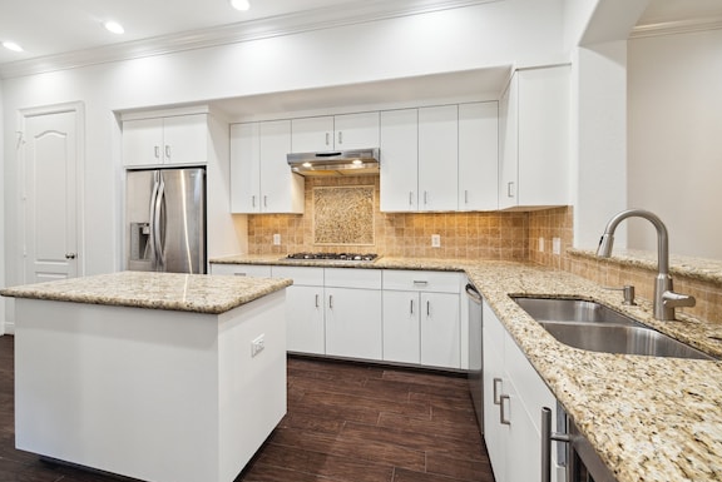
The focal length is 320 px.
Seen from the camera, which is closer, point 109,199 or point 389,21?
point 389,21

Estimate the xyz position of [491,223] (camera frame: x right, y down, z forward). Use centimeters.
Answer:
(127, -17, 316)

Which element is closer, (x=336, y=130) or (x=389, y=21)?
(x=389, y=21)

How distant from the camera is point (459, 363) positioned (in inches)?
106

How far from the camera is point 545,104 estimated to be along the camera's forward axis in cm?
225

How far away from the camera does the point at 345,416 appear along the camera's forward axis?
2141mm

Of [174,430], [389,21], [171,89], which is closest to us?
[174,430]

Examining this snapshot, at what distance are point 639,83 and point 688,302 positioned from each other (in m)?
2.24

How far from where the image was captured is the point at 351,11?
2.56 metres

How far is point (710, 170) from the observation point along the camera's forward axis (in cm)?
246

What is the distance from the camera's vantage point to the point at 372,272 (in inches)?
110

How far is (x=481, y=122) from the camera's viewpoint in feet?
9.26

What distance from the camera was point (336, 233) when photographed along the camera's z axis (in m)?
3.51

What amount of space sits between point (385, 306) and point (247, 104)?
226cm

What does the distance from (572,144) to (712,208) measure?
50.6 inches

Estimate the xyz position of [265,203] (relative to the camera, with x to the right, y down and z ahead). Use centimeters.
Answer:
(-100, -39, 332)

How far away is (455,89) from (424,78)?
0.37 metres

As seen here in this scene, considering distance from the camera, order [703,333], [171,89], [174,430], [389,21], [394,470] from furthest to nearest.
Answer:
[171,89]
[389,21]
[394,470]
[174,430]
[703,333]

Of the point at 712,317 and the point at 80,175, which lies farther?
the point at 80,175

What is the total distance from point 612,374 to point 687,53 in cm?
301

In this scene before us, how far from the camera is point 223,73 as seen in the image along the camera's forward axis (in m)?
2.89

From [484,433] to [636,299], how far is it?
1.04 m

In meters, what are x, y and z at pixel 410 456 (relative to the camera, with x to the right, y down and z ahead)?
(0.27, 1.18, 1.78)
